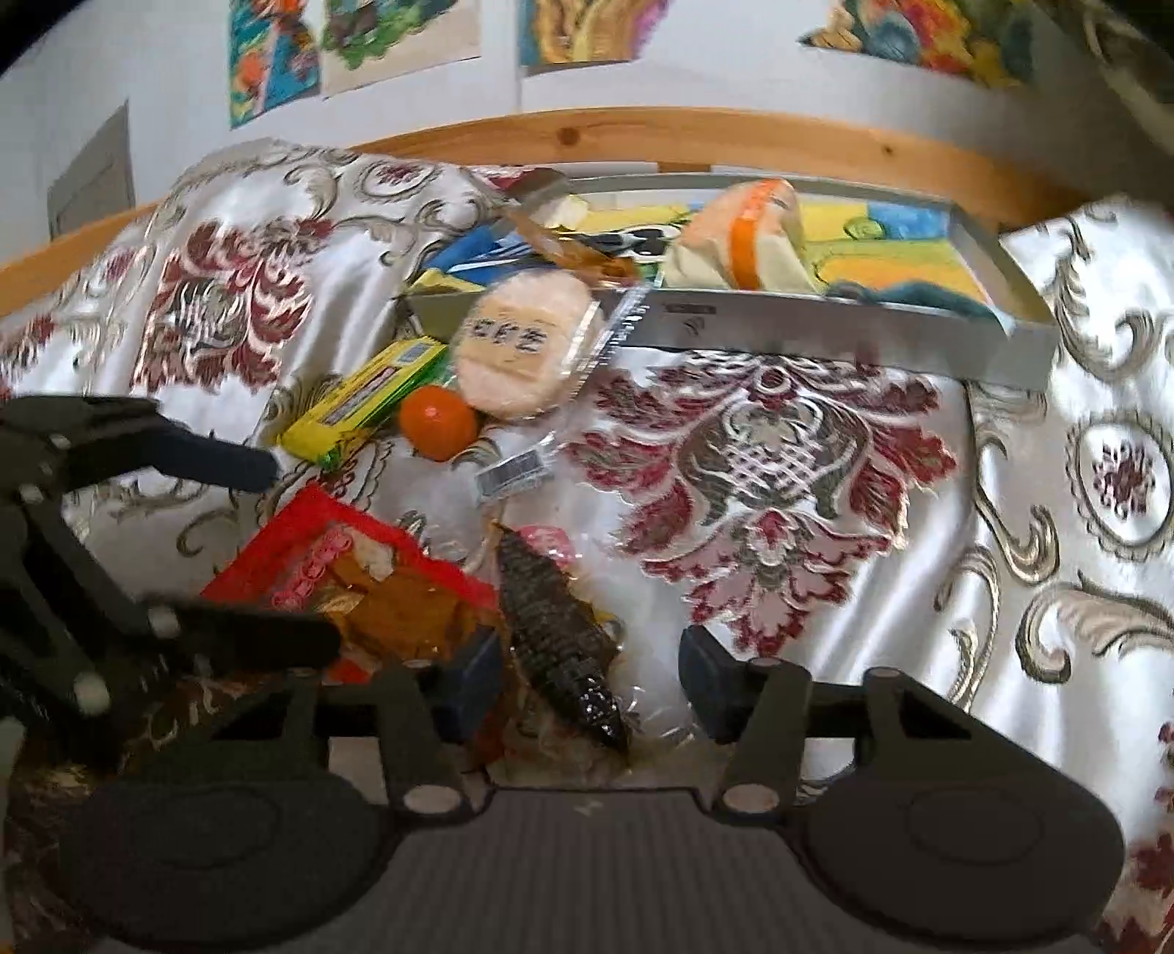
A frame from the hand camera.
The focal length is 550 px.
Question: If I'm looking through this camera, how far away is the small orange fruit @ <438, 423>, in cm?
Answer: 22.5 centimetres

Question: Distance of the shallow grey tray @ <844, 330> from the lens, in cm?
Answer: 21.3 centimetres

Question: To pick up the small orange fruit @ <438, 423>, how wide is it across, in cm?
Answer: 3.0 centimetres

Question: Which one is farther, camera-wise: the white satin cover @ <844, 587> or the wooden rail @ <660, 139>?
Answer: the wooden rail

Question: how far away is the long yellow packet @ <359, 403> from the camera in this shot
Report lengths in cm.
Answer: 25.3 centimetres

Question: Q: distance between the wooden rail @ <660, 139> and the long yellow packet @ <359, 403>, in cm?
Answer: 34.8 centimetres

